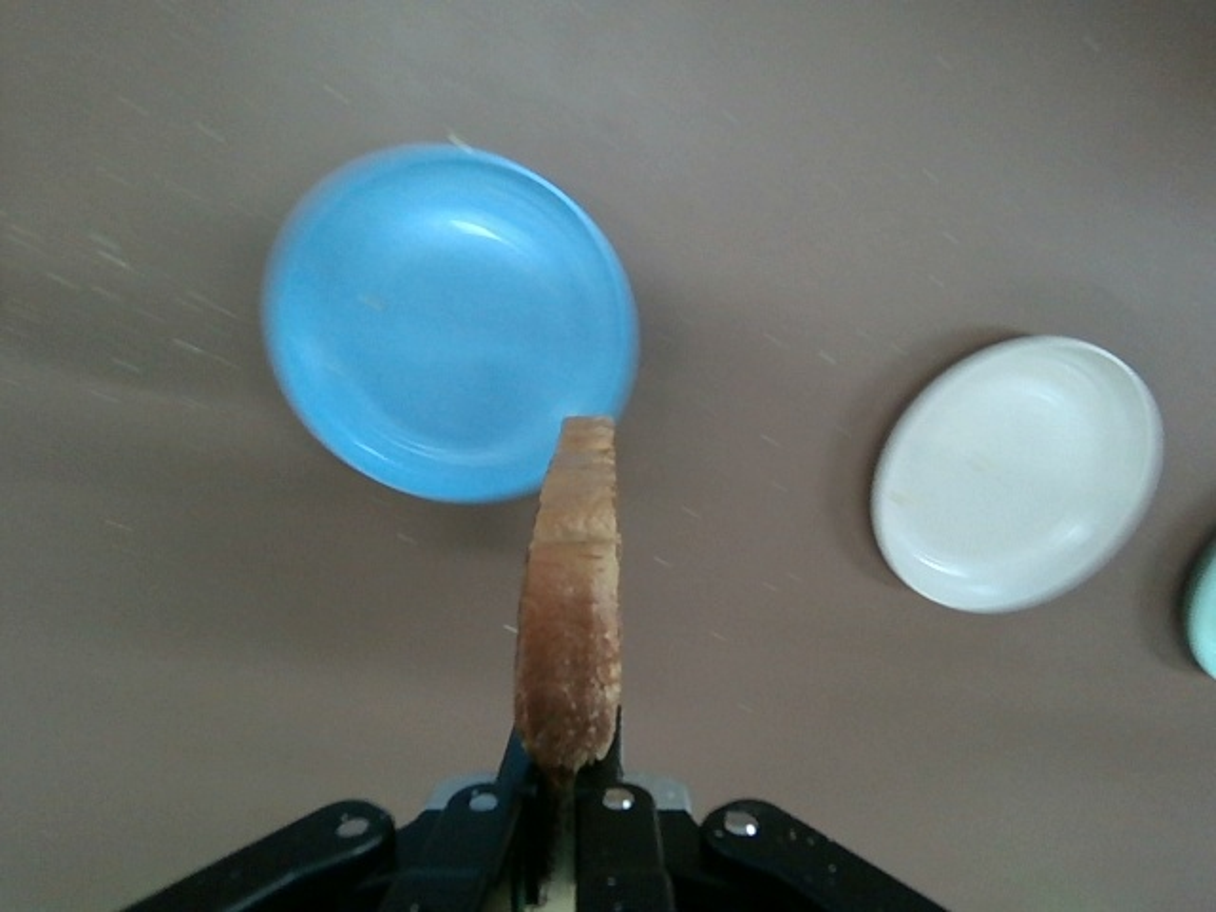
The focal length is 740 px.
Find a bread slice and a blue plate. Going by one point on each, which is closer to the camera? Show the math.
Bread slice: at (567, 646), depth ≈ 12.5 cm
Blue plate: at (449, 314), depth ≈ 42.4 cm
Depths: 12.5 < 42.4
Answer: bread slice
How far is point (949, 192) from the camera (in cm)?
43.7
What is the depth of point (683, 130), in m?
0.407
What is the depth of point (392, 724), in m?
0.539
